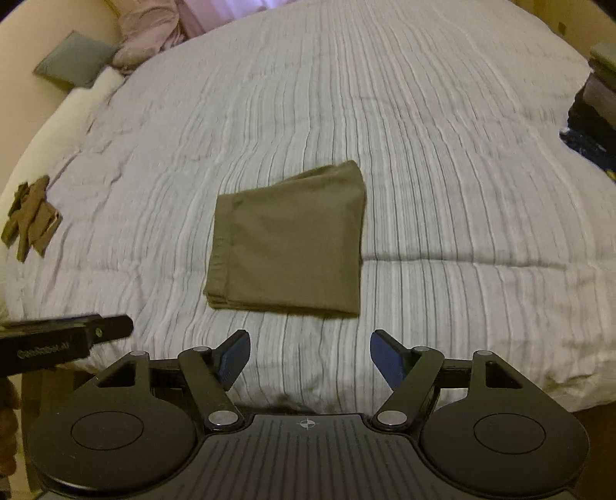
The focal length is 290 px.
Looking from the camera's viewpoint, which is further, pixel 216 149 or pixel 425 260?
pixel 216 149

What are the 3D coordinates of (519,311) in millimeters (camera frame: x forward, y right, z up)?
(274, 245, -52)

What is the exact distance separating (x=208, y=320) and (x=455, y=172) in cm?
41.5

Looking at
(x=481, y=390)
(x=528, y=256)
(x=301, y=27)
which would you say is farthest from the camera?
(x=301, y=27)

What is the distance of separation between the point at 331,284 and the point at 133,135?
32.41 inches

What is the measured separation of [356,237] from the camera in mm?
364

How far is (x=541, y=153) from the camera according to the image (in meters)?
0.352

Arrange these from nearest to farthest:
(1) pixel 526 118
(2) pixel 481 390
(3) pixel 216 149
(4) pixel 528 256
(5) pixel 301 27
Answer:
1. (2) pixel 481 390
2. (4) pixel 528 256
3. (1) pixel 526 118
4. (3) pixel 216 149
5. (5) pixel 301 27

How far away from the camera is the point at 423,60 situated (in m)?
0.517

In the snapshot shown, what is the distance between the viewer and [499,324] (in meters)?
0.274

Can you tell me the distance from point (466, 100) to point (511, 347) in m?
0.463

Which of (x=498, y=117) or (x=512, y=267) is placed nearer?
(x=512, y=267)

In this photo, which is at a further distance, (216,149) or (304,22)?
(304,22)

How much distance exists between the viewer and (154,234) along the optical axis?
490 millimetres

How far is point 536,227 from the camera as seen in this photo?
0.312 meters

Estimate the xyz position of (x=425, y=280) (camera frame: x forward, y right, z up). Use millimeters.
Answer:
(320, 134, -15)

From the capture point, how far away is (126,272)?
46.6 centimetres

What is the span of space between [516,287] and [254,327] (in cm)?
33.0

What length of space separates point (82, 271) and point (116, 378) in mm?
656

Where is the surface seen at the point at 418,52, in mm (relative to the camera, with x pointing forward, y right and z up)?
(534, 267, 539)

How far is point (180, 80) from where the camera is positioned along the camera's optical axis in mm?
799

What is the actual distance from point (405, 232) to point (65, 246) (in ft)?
2.663

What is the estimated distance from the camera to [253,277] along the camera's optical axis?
36.9cm
